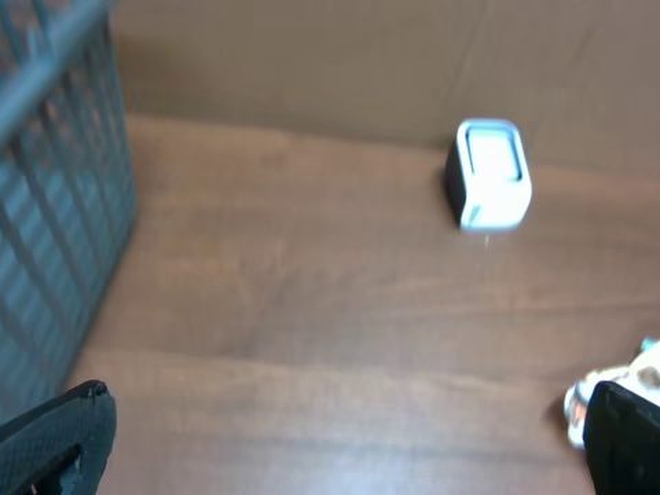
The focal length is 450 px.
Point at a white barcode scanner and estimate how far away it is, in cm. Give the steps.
Pixel: (486, 167)
Endpoints: (488, 120), (488, 230)
Apparent size = 230 - 120 = 110 px
Actual size ≈ 14.6 cm
Depth = focal length * actual size / apparent size = 450 * 14.6 / 110 = 59.7 cm
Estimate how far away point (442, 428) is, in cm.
42.6
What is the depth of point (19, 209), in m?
0.273
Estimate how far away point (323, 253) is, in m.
0.539
